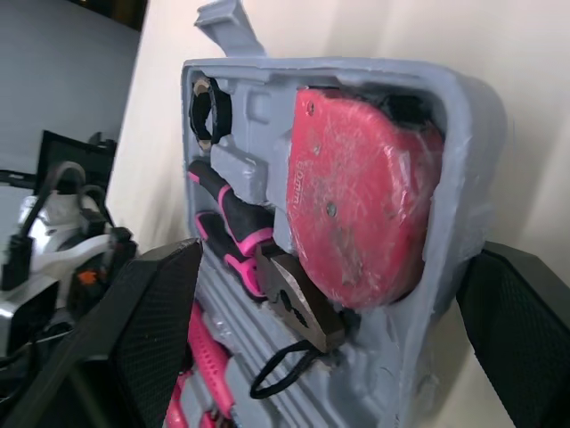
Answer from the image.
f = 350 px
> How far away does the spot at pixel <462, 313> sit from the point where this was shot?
82 mm
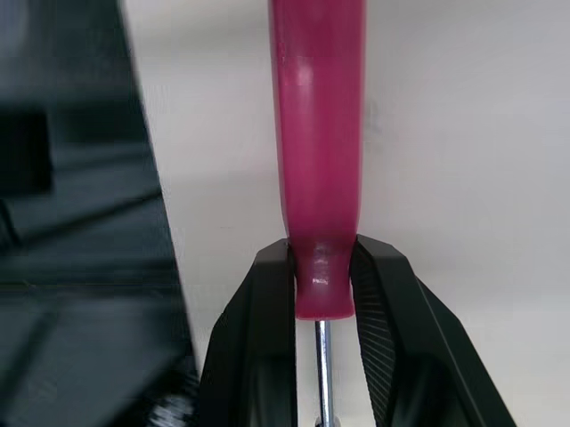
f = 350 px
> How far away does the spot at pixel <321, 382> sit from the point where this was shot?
118 mm
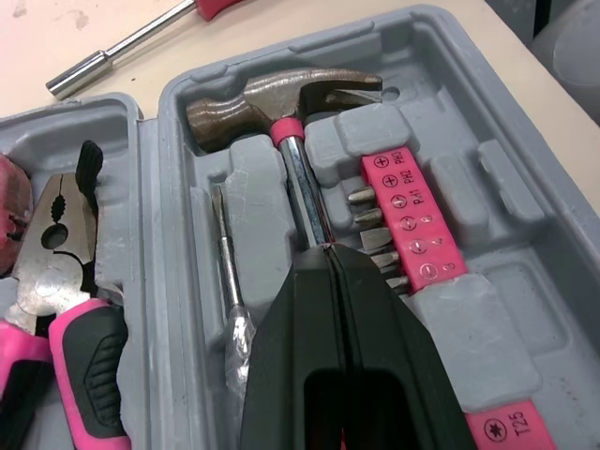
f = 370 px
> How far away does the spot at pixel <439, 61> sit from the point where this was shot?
140 mm
